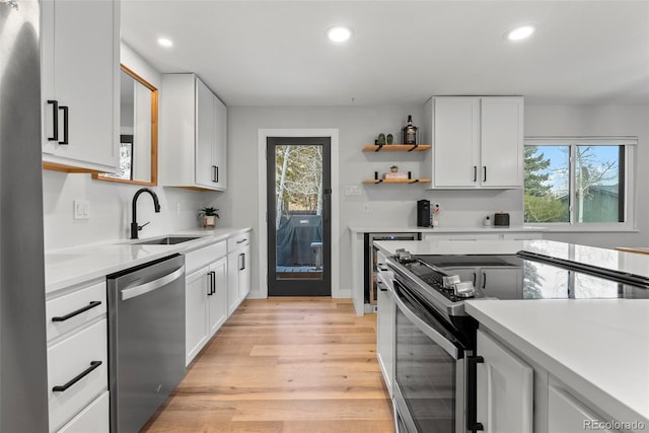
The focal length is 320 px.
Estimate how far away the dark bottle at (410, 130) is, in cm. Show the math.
Opposite edges: (410, 114), (409, 144)
Physical size ≈ 34.4 cm
Apparent size = √((410 − 409)² + (144 − 114)²) = 30 px
Distance from the camera = focal length × physical size ÷ apparent size = 320 × 34.4 ÷ 30 = 366.9 cm
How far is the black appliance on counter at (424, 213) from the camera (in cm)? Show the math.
Opposite edges: (423, 199), (423, 227)
Physical size ≈ 33.0 cm
Apparent size = 227 − 199 = 28 px
Distance from the camera = focal length × physical size ÷ apparent size = 320 × 33.0 ÷ 28 = 377.1 cm
